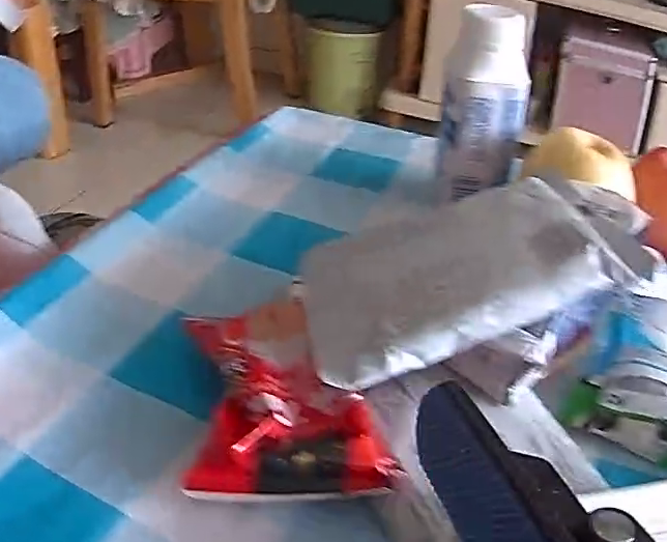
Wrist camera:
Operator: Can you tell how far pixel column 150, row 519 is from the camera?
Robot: 22 centimeters
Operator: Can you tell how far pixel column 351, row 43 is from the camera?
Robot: 150 centimeters
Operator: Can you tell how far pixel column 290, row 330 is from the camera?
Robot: 28 centimeters
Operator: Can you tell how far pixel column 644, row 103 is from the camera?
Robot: 123 centimeters
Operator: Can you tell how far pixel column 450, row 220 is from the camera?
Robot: 28 centimeters
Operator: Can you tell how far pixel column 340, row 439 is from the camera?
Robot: 24 centimeters
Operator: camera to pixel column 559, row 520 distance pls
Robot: 8 centimeters
